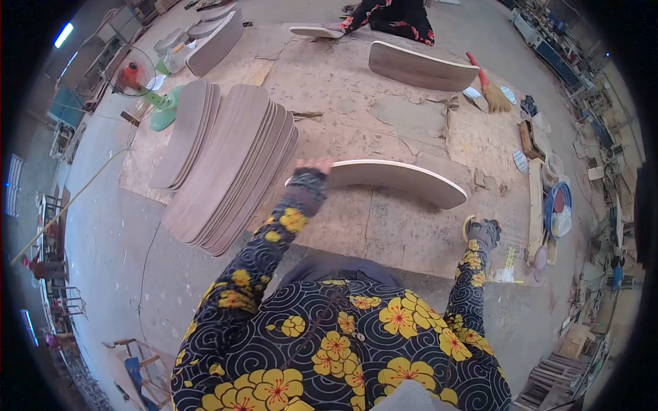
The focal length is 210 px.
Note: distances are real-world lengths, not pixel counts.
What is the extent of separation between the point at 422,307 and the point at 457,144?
2.353 ft

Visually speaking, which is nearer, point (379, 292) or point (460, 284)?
point (379, 292)

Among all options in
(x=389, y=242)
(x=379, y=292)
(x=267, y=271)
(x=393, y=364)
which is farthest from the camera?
(x=389, y=242)

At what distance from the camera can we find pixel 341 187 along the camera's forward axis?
0.700 meters

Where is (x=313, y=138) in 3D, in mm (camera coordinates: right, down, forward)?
(-55, -277, 724)

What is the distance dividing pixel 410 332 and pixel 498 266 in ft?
2.312

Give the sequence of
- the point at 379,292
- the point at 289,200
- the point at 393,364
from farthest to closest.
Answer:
the point at 289,200
the point at 379,292
the point at 393,364

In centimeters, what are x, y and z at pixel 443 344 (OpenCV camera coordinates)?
(15.3, 17.2, 21.0)

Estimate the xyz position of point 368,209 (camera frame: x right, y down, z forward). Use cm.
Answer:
(13.0, -1.8, 68.8)

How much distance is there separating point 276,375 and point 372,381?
101 mm

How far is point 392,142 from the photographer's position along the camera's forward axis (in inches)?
28.22

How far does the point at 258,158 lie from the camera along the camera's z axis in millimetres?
633

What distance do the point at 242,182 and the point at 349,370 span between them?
1.916ft

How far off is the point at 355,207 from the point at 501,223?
63.7 cm

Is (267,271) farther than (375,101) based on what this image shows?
No

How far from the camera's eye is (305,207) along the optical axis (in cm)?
48.8

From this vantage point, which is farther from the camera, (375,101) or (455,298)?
(375,101)

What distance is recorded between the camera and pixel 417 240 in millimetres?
663

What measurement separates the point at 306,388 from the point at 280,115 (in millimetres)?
680

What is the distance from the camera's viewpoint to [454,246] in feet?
2.129

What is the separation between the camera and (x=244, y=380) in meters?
0.155

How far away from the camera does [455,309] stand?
0.393m

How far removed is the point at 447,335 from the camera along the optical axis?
0.230m
